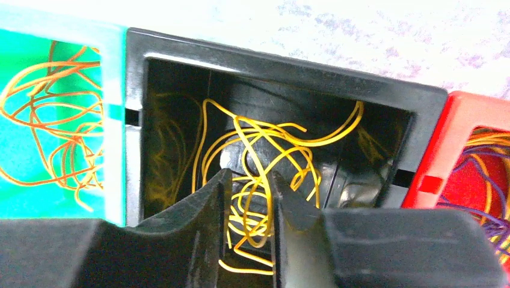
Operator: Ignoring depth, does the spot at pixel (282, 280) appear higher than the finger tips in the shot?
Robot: no
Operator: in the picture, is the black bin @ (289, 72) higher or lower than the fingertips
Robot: higher
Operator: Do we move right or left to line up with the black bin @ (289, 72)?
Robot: right
